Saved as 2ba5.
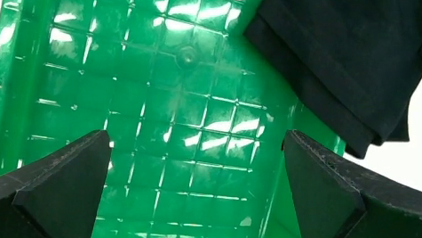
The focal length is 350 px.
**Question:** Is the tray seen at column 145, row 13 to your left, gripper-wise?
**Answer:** yep

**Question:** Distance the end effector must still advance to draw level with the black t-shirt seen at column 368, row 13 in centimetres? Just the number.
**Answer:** 12.7

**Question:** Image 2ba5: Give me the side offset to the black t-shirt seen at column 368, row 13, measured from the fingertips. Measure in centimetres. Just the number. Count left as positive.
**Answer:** -12.3

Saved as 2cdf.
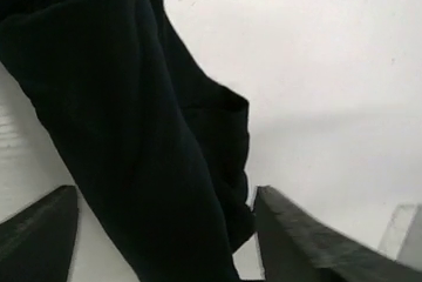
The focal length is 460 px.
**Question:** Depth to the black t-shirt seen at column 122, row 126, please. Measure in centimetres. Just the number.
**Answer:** 21.7

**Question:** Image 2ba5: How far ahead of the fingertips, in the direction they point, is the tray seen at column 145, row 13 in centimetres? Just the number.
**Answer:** 13.8

